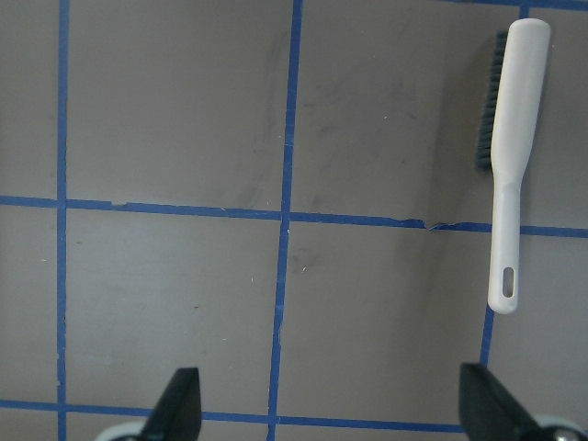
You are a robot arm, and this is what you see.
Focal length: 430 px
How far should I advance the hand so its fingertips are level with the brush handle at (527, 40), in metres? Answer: About 0.252 metres.
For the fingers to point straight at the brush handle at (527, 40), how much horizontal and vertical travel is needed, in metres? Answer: That's 0.198 metres to the right and 0.198 metres up.
